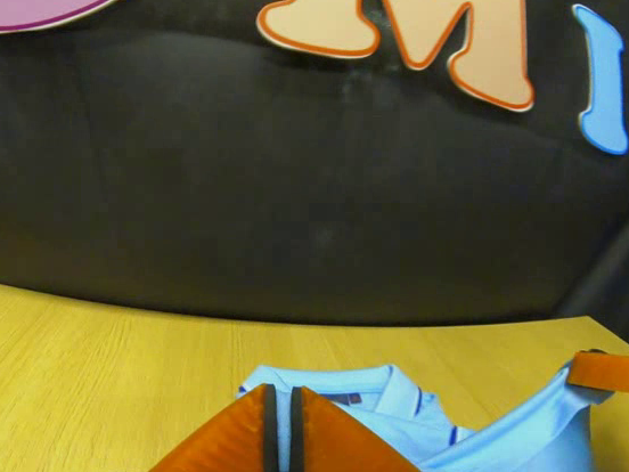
* **the wooden table near (x=74, y=389) depth (from camera):** 9.8 inches.
* **camera depth of the spot at (x=588, y=282):** 21.9 inches.
* **range to the spot at (x=80, y=392):** 9.8 inches.
* **measured depth of the spot at (x=153, y=178):** 12.6 inches.
* **depth at the spot at (x=179, y=287):** 15.2 inches.
